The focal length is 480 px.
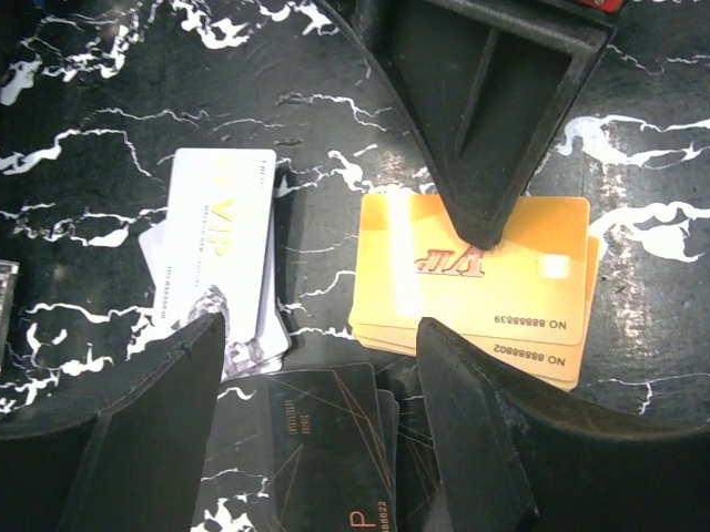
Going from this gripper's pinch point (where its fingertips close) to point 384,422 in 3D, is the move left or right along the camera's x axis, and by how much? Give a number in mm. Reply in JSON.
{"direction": "right", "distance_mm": 23}

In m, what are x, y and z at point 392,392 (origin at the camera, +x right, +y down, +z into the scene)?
(0.016, 0.055, 0.210)

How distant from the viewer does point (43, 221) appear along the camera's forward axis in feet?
0.89

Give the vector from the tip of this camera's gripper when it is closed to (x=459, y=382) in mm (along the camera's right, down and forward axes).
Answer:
(34, 6, -45)

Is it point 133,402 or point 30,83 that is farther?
point 30,83

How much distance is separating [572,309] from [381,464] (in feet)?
0.31

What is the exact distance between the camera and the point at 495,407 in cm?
8.3

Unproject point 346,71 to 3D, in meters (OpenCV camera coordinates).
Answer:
(-0.004, -0.092, 0.228)

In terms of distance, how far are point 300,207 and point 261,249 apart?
0.03 meters

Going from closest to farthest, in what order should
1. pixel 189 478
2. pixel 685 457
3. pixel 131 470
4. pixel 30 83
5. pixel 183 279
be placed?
1. pixel 685 457
2. pixel 131 470
3. pixel 189 478
4. pixel 183 279
5. pixel 30 83

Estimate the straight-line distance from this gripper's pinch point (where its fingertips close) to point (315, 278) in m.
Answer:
0.08

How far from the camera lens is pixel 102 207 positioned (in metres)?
0.26

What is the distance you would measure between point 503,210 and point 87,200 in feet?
0.74

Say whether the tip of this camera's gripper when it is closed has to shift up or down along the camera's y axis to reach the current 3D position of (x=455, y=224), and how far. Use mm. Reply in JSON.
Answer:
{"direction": "up", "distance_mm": 34}

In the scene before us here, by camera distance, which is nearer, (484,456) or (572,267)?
(484,456)

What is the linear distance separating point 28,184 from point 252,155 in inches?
6.36

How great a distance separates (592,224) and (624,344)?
0.157 ft

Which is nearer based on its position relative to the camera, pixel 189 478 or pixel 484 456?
pixel 484 456

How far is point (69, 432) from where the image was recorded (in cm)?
5.9

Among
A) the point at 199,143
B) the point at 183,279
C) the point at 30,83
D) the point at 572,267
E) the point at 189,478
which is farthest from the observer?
the point at 30,83

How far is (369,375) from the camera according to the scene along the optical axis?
0.647ft

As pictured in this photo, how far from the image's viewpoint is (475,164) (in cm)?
15.6

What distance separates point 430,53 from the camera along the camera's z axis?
145 mm

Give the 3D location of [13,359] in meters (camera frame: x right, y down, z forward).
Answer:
(-0.202, 0.055, 0.268)

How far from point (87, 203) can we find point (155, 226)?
0.198 ft

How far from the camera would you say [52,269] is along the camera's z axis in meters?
0.27

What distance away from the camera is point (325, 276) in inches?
8.75
